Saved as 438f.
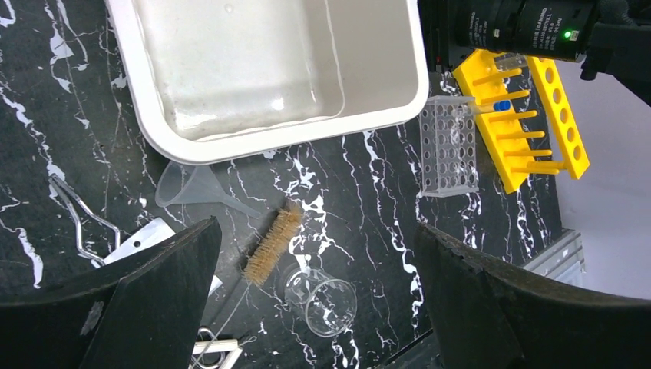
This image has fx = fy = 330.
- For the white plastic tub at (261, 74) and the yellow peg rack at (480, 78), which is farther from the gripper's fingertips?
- the yellow peg rack
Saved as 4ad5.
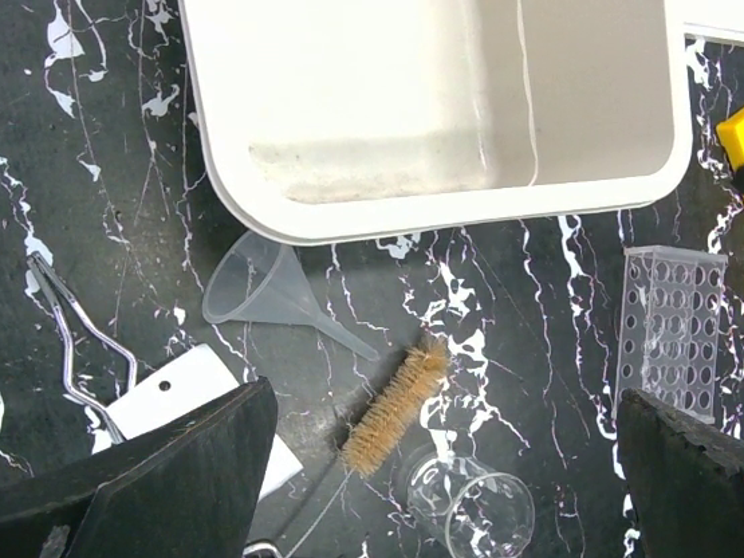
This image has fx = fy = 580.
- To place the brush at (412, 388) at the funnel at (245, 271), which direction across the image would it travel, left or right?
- left
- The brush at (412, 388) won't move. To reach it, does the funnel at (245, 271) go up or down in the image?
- down
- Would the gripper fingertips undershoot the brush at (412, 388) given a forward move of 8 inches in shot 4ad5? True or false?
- false
